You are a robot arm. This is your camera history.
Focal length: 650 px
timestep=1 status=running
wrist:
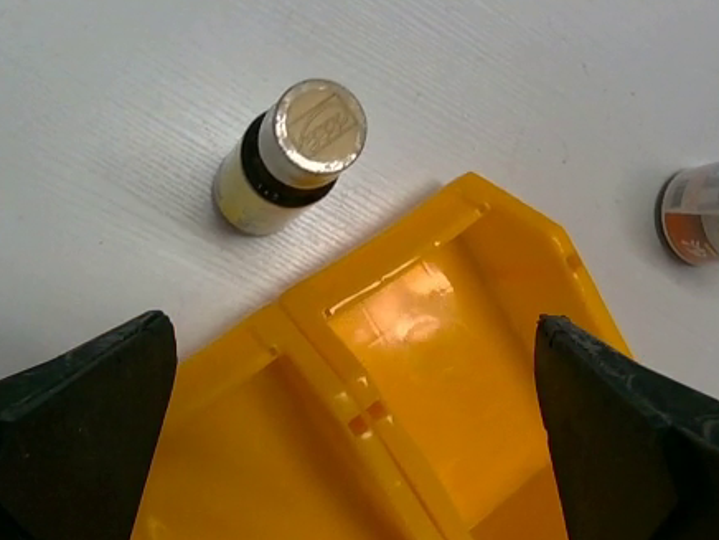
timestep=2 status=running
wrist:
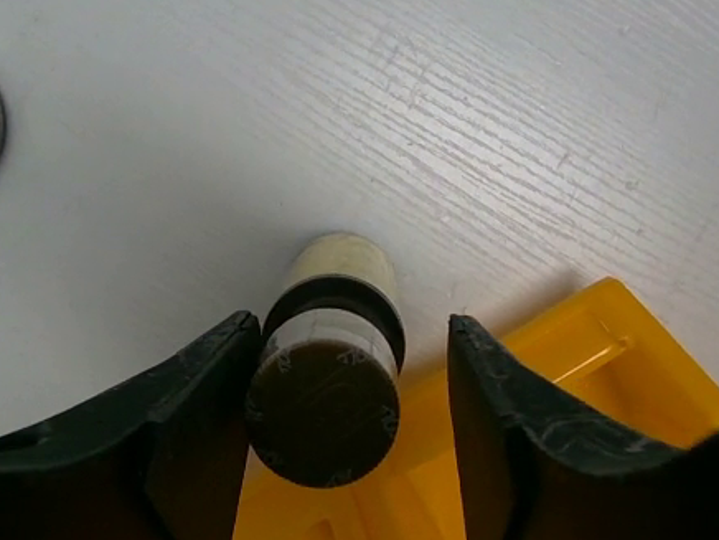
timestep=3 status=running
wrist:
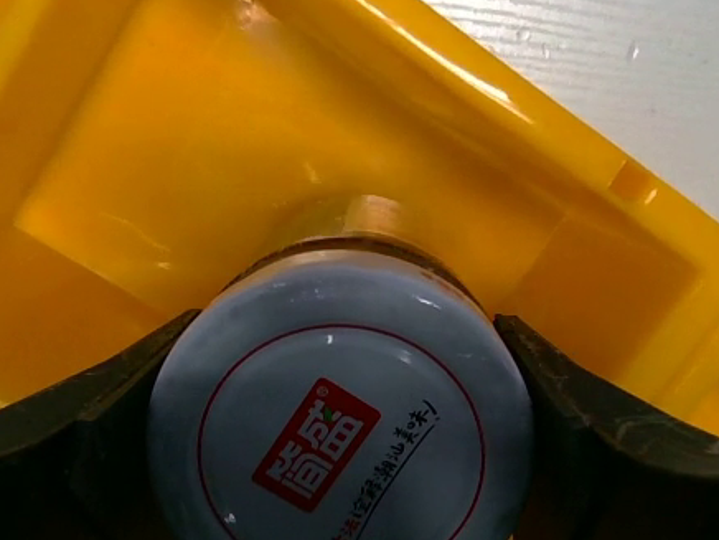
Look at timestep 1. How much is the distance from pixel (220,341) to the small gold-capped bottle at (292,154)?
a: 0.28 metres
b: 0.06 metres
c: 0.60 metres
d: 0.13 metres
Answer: d
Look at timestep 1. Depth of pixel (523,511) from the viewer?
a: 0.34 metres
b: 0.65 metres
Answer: a
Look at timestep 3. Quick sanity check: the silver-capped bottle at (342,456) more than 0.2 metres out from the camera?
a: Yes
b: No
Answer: b
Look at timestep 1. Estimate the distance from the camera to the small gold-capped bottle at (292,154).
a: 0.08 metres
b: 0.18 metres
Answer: b
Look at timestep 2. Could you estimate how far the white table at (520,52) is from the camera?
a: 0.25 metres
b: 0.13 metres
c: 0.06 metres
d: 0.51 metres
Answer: a
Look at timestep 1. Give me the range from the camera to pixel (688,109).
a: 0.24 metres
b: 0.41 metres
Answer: b
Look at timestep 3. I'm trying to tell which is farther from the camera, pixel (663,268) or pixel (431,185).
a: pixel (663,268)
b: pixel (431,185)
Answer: b
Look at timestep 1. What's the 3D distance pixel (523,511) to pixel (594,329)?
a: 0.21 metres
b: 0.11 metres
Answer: b
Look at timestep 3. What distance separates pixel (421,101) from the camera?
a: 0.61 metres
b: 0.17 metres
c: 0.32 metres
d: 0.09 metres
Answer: b
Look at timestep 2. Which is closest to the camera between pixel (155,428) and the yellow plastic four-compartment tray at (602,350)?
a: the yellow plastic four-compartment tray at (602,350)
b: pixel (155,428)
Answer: b
